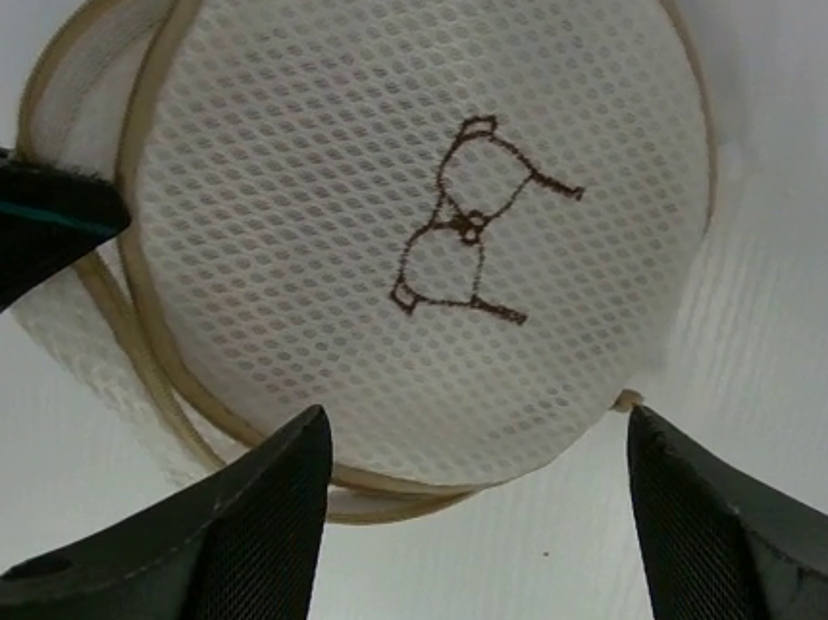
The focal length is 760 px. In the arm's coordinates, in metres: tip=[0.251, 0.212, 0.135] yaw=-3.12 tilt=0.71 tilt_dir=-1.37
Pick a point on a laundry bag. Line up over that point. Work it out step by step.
Laundry bag: pixel (393, 110)
Going straight down, the gripper lands at: (512, 358)
Offset right in the picture: about -0.027 m
Offset up in the picture: about 0.066 m
Picture right, in the arm's axes = (cos(yaw), sin(yaw)) = (cos(-3.12), sin(-3.12)) = (-1.000, -0.022)
Picture up, in the arm's axes = (-sin(yaw), cos(yaw)) = (0.022, -1.000)
Move = offset right * picture right + offset up * picture up = -0.027 * (-1.000, -0.022) + 0.066 * (0.022, -1.000) = (0.028, -0.065) m
Goal = tip + move = (0.251, 0.212) + (0.028, -0.065) = (0.279, 0.147) m
Distance to move = sqrt(0.028^2 + (-0.065)^2) = 0.071 m
Lined up to begin with (within 0.02 m)? 0.071 >= 0.02, so no
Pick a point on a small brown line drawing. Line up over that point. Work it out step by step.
Small brown line drawing: pixel (486, 172)
Going straight down, the gripper lands at: (512, 358)
Offset right in the picture: about -0.005 m
Offset up in the picture: about 0.050 m
Picture right, in the arm's axes = (cos(yaw), sin(yaw)) = (cos(-3.12), sin(-3.12)) = (-1.000, -0.022)
Picture up, in the arm's axes = (-sin(yaw), cos(yaw)) = (0.022, -1.000)
Move = offset right * picture right + offset up * picture up = -0.005 * (-1.000, -0.022) + 0.050 * (0.022, -1.000) = (0.006, -0.050) m
Goal = tip + move = (0.251, 0.212) + (0.006, -0.050) = (0.257, 0.162) m
Distance to move = sqrt(0.006^2 + (-0.050)^2) = 0.050 m
Lined up to begin with (within 0.02 m)? 0.050 >= 0.02, so no
